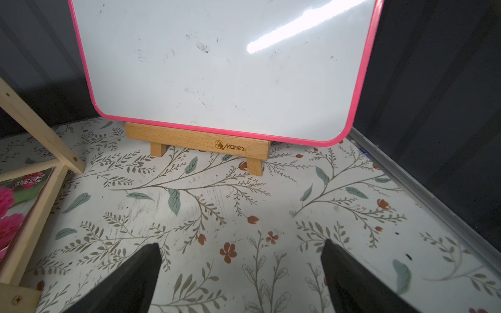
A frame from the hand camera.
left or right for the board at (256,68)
Easy: right.
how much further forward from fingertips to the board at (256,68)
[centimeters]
14.8 centimeters along the approach axis.
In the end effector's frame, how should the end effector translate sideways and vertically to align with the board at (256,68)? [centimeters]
Go 1.3 centimeters to the right and 7.9 centimeters up.
